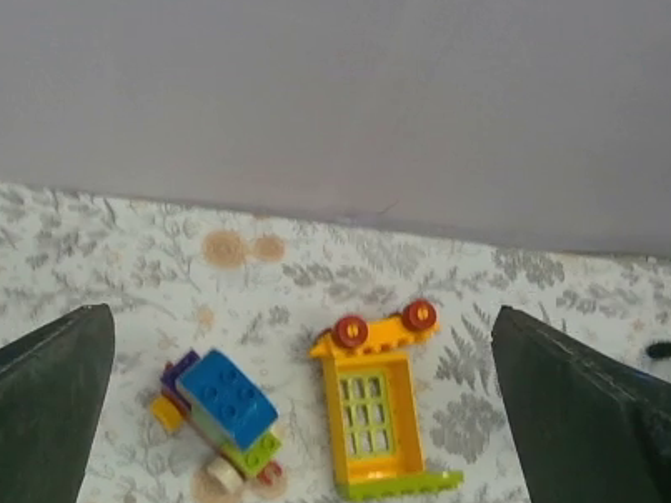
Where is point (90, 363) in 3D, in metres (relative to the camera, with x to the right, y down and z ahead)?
(-0.051, 0.023, 0.134)

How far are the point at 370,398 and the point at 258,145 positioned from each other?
0.230 meters

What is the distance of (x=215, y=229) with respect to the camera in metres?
0.594

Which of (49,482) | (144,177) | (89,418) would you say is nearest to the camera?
(49,482)

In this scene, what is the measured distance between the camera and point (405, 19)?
1.388ft

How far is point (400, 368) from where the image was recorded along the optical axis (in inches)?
21.63

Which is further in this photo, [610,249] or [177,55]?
[610,249]

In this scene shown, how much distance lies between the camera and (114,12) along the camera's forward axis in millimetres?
403

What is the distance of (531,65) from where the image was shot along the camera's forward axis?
46.8cm

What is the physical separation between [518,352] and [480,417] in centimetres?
47.6

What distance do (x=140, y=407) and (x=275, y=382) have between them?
11.1 cm

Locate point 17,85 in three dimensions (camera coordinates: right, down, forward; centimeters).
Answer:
(-22.8, -11.9, 45.4)

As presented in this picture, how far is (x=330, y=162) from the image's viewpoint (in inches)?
21.85

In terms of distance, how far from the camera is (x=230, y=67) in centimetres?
45.1

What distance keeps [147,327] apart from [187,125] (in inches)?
6.65

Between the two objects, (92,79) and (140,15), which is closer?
(140,15)

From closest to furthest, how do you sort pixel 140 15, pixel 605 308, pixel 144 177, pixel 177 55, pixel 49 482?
pixel 49 482 < pixel 140 15 < pixel 177 55 < pixel 144 177 < pixel 605 308

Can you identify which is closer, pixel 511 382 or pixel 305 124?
pixel 511 382

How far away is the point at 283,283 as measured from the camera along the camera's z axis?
0.588 metres

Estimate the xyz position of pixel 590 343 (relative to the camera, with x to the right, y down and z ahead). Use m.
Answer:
(0.250, 0.091, 0.651)

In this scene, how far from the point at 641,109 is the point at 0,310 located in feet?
1.744

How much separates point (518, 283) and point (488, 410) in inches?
5.42

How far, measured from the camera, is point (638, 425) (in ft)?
0.286
